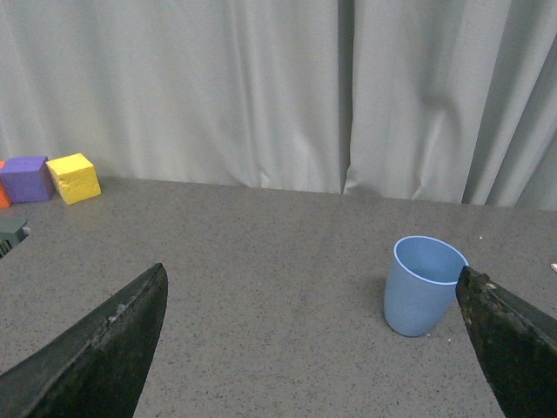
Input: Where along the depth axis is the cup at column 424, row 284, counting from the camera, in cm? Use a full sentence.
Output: From where the picture was taken, the cup at column 424, row 284 is about 33.9 centimetres away.
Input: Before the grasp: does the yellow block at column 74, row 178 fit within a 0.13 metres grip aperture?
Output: yes
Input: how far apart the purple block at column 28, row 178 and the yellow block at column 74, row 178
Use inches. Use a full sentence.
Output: From the purple block at column 28, row 178 to the yellow block at column 74, row 178 it is 3.0 inches.
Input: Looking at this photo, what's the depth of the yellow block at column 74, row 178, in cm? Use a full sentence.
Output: From the lens, the yellow block at column 74, row 178 is about 60.2 centimetres away.
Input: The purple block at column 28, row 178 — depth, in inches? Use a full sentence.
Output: The range from the camera to the purple block at column 28, row 178 is 23.3 inches.
